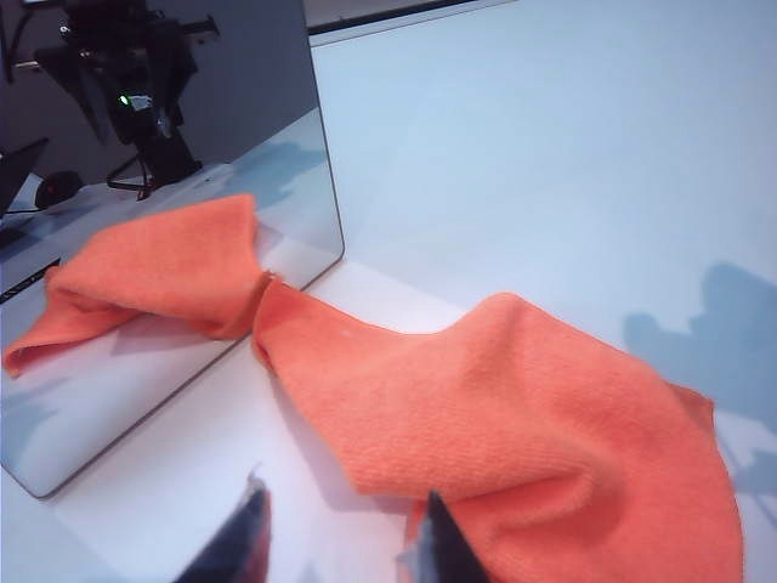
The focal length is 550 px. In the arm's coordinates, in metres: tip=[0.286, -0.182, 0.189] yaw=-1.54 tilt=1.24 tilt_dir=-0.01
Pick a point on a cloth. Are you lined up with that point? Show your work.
Cloth: pixel (534, 425)
Where the gripper would land if lowered vertically: below the picture
Gap right in the picture ≈ 0.084 m
Gap up in the picture ≈ 0.084 m
Picture right, in the arm's axes = (cos(yaw), sin(yaw)) = (cos(-1.54), sin(-1.54)) = (0.031, -1.000)
Picture up, in the arm's axes = (-sin(yaw), cos(yaw)) = (1.000, 0.031)
Move = gap right × picture right + gap up × picture up = 0.084 × (0.031, -1.000) + 0.084 × (1.000, 0.031) = (0.087, -0.081) m
Goal = tip + move = (0.286, -0.182) + (0.087, -0.081) = (0.373, -0.263) m
Length of the move = √(0.087² + (-0.081)²) = 0.119 m
Lined up (within 0.02 m)? 0.119 ≥ 0.02, so no
